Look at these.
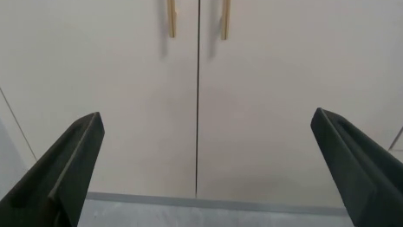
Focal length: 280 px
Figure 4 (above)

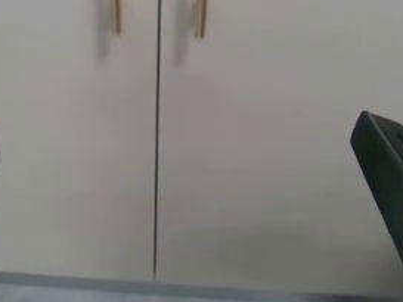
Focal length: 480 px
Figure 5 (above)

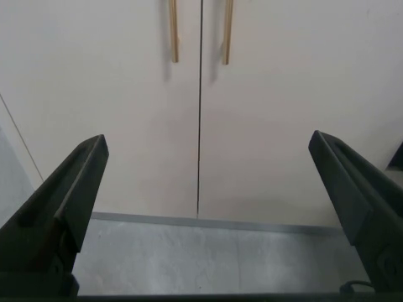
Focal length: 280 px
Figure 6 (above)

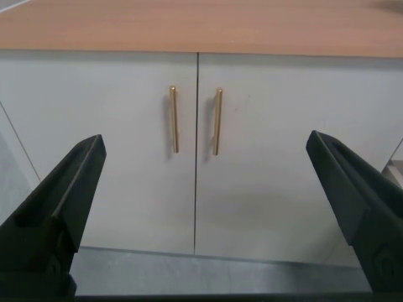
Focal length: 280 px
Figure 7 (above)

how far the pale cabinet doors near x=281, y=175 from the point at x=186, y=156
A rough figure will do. 22 cm
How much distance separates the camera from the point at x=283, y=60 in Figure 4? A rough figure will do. 48 cm
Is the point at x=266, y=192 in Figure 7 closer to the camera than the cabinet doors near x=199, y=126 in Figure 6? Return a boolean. False
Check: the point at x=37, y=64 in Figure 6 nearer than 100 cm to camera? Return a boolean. True
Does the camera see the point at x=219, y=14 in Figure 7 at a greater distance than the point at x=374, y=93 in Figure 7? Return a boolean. True
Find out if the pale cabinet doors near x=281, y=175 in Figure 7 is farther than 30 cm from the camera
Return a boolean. True
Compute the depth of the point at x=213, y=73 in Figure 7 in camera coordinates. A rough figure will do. 46 cm
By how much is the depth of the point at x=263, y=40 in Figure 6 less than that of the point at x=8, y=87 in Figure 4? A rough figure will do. 10 cm
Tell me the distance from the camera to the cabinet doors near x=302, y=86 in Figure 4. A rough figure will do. 51 cm
